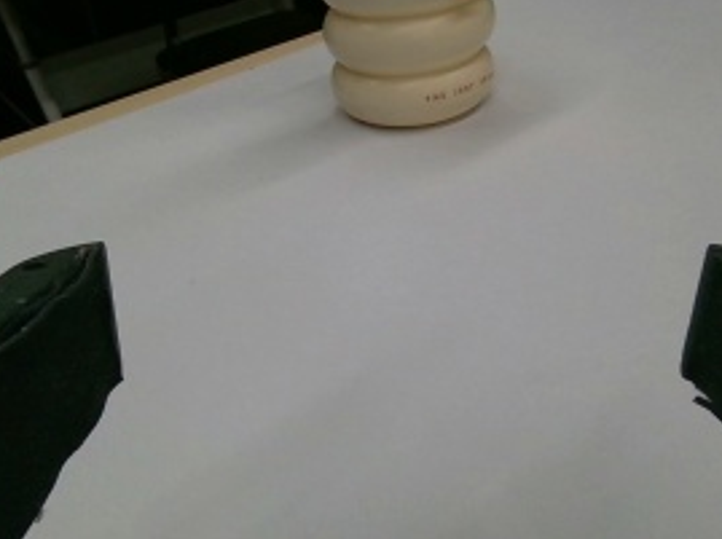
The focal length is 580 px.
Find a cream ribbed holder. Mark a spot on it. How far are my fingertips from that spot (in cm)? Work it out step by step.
Where the fingertips would meet: pixel (412, 273), depth: about 11.2 cm
Cream ribbed holder: pixel (409, 22), depth: about 31.4 cm
Forward = object depth - fingertip depth = 31.4 - 11.2 = 20.2 cm
Right of the fingertips: about 1.7 cm
Down from the fingertips: about -13.2 cm
Straight-line distance = sqrt(forward^2 + right^2 + down^2) = sqrt(20.2^2 + 1.7^2 + (-13.2)^2) = 24.2 cm
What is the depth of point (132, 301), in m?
0.26
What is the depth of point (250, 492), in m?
0.17
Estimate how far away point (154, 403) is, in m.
0.21
